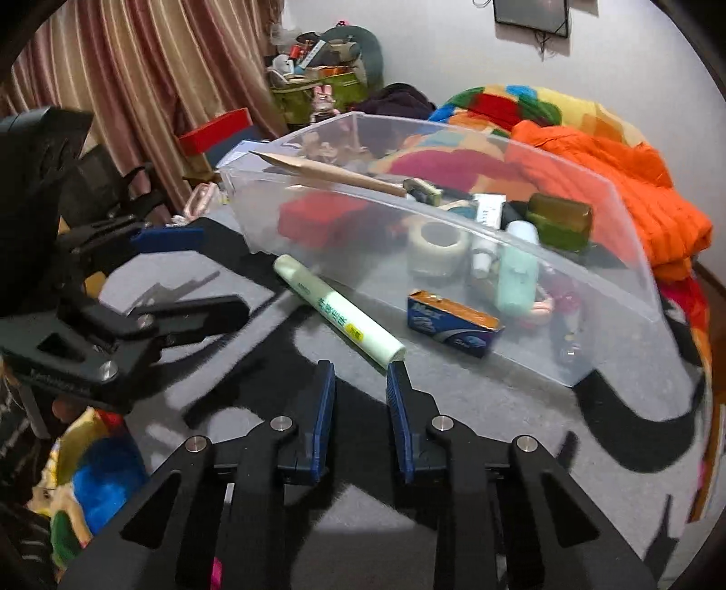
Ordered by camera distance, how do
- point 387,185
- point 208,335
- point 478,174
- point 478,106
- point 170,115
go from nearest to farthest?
point 208,335
point 387,185
point 478,174
point 478,106
point 170,115

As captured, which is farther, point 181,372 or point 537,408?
point 181,372

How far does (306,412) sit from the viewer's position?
0.267 feet

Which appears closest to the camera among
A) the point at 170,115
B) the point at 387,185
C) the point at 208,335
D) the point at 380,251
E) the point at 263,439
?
the point at 263,439

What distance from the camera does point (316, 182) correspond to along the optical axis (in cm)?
12.9

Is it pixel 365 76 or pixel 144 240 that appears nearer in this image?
pixel 144 240

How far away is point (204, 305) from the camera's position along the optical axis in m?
0.104

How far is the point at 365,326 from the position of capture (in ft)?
0.466

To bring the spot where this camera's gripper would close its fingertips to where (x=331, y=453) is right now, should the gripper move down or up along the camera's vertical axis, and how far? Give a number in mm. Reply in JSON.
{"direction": "down", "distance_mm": 32}

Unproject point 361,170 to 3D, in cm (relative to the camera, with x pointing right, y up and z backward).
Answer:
(0.5, 14.1, -28.0)

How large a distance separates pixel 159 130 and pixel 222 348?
177.2 cm

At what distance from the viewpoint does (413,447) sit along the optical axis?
68 mm

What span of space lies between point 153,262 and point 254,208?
0.147 metres

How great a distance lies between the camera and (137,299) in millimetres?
193

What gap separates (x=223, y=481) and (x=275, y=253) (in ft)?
0.554

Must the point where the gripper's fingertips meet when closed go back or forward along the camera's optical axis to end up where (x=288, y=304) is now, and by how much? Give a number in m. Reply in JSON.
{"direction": "forward", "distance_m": 0.045}

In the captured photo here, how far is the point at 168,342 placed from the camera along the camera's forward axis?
90 mm

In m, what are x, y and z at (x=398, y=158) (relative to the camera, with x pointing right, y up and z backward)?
(0.042, 0.143, -0.253)

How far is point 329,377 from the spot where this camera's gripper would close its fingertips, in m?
0.031

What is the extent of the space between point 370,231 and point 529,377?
114 mm

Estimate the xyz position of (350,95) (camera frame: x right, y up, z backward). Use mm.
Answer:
(-39, 1254, -1371)

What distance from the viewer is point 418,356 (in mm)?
143

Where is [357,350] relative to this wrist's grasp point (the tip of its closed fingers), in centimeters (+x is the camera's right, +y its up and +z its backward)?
(-0.1, 1.0, -2.0)

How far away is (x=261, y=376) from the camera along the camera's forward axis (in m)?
0.142

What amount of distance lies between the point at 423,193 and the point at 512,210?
7.4 cm

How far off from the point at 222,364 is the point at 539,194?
257mm

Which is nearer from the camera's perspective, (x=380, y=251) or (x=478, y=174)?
(x=380, y=251)
